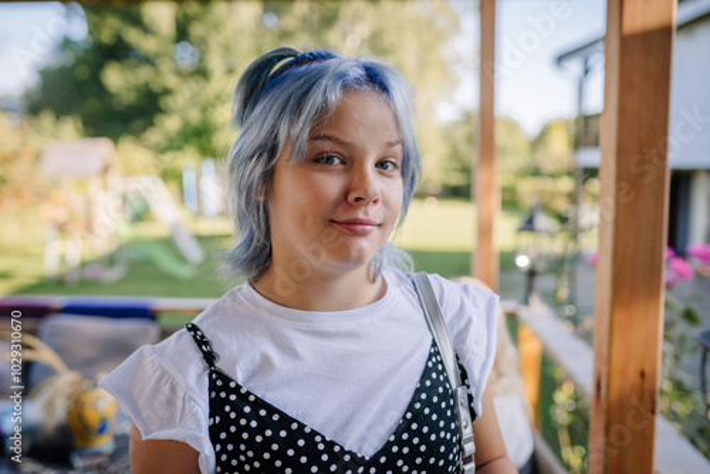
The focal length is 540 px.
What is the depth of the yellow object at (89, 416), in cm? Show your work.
Edges: (98, 387), (98, 450)
Actual size ≈ 24.1 cm
Size in the image = 450 − 387 = 63 px
Distance = focal length × actual size ÷ size in the image = 540 × 24.1 ÷ 63 = 206.6 cm
